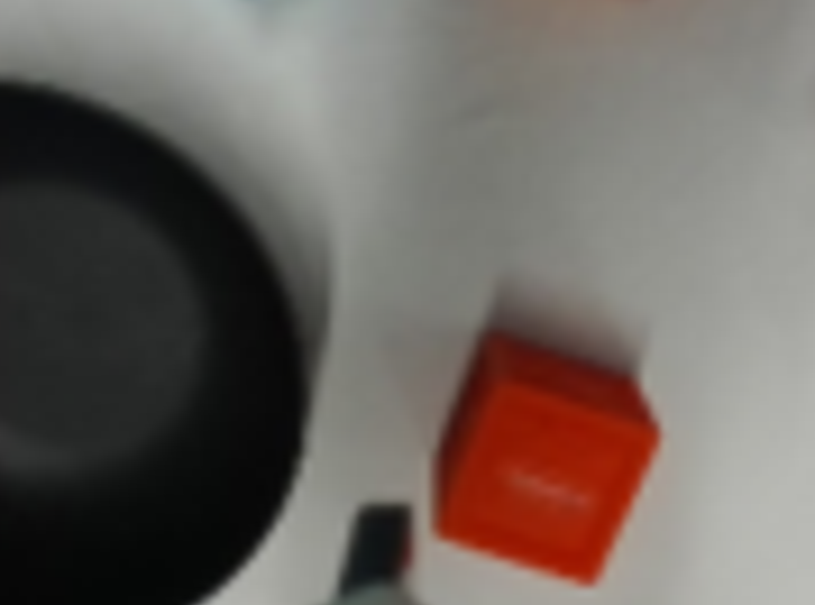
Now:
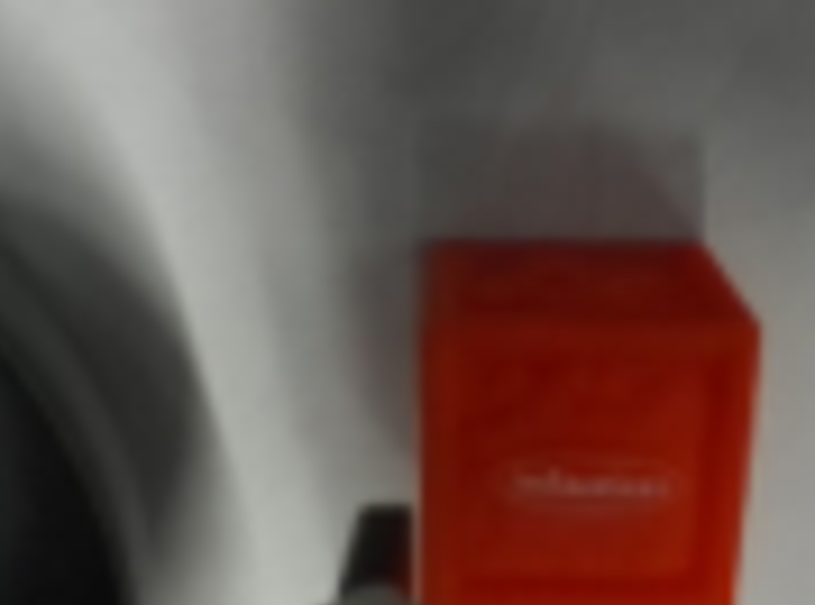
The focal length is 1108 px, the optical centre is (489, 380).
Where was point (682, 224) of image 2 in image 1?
[630, 366]
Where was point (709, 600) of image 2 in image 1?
[587, 571]
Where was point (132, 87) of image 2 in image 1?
[357, 193]
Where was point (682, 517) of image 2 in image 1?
[588, 521]
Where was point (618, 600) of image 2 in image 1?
[540, 556]
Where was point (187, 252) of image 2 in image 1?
[350, 291]
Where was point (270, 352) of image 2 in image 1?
[374, 362]
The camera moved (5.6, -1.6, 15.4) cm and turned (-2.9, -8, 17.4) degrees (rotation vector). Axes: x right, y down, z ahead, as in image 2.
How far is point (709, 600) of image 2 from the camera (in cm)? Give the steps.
In image 1: (587, 571)
Lens distortion: small
With the camera's turn undone = (587, 571) rotated by (2.9, 8, -17.4) degrees = (788, 456)
Disparity in y = 456 - 600 = -144 px
Pixels from centre = 456 - 380 = 76 px
Depth = (focal length × move down - pixels from centre × move ahead) / disparity = (1108 × (-1.6) - 76 × 15.4) / (-144) = (-1772.8 - 1170.4) / (-144) = -2943.2 / (-144) = 20.4 cm
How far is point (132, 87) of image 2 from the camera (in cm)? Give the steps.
In image 1: (357, 193)
Lens distortion: small
With the camera's turn undone = (357, 193) rotated by (2.9, 8, -17.4) degrees = (451, 163)
Disparity in x = 451 - 132 = 319 px
Pixels from centre = 451 - 489 = -38 px
Depth = (focal length × move right - pixels from centre × move ahead) / disparity = (1108 × 5.6 - (-38) × 15.4) / 319 = (6204.8 - (-585.2)) / 319 = 6790 / 319 = 21.3 cm
